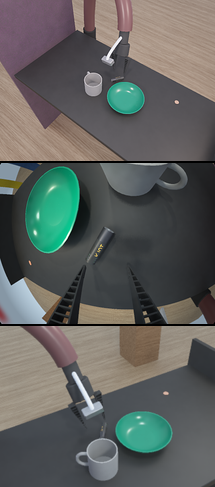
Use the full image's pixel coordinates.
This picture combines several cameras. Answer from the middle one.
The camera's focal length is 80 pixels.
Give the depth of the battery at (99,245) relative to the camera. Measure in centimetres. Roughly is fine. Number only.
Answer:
13
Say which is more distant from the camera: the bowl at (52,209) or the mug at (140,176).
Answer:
bowl
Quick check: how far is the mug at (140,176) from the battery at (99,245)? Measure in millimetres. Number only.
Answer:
112
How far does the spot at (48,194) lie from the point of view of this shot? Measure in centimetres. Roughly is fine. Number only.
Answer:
15
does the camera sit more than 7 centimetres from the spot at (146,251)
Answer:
yes
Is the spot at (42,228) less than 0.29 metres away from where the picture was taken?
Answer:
yes
